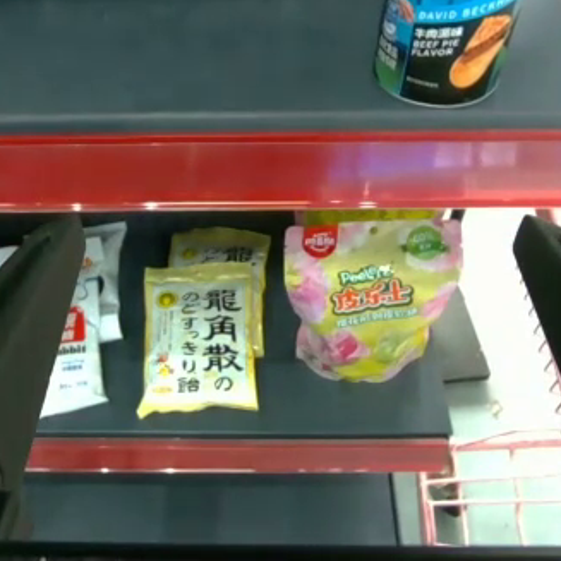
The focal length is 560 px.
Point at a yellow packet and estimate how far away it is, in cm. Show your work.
Location: (199, 362)
Edge pixels: (195, 267), (197, 409)
Apparent size = √((197 - 195)² + (409 - 267)²) = 142 px
Physical size ≈ 18.9 cm
Depth = focal length × physical size / apparent size = 560 × 18.9 / 142 = 74.5 cm
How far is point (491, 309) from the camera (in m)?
1.381
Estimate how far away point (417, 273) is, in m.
0.581
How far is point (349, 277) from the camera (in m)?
0.581
